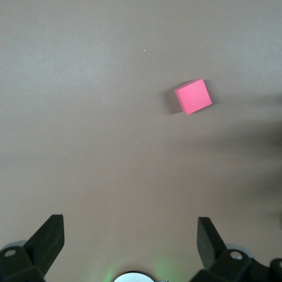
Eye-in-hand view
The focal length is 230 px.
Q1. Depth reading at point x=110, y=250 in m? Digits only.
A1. 0.674

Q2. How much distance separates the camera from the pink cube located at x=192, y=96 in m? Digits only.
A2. 0.497

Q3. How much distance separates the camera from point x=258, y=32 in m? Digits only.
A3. 0.513

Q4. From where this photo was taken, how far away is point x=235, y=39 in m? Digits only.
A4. 0.519

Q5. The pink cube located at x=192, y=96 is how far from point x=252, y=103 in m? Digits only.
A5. 0.169

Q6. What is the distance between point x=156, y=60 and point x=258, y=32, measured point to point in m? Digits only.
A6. 0.242

